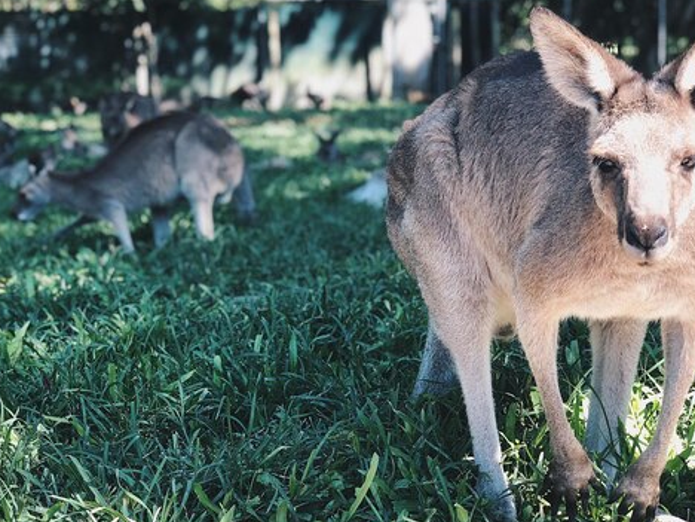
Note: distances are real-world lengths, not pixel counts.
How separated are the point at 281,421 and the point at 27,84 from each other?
16.6m

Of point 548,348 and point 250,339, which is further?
point 250,339

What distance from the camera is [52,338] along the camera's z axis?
3.73 meters

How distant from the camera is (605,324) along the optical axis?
2.65 m

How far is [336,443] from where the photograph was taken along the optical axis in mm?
2858

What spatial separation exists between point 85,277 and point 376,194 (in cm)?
289

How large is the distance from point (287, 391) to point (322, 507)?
0.65 meters

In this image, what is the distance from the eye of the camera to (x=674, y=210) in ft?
6.71

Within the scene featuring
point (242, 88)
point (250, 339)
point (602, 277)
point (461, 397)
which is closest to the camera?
point (602, 277)

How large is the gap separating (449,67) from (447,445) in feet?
49.1

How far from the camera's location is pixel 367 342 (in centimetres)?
359

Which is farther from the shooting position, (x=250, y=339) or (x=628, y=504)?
(x=250, y=339)

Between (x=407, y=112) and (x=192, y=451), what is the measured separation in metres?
11.8

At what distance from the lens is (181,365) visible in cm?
338

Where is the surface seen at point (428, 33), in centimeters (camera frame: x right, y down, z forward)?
(142, -397, 1720)

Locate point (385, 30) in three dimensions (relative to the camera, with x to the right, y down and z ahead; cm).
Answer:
(67, -409, 1751)

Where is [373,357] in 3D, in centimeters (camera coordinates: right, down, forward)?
(9, 34, 347)

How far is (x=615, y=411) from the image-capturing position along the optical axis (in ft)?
8.80

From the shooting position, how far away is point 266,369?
3.26 m

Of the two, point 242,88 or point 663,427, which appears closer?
point 663,427

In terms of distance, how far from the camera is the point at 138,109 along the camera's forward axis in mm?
10020

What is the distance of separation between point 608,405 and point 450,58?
1520cm

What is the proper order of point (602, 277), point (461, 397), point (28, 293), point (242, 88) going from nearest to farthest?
point (602, 277) < point (461, 397) < point (28, 293) < point (242, 88)
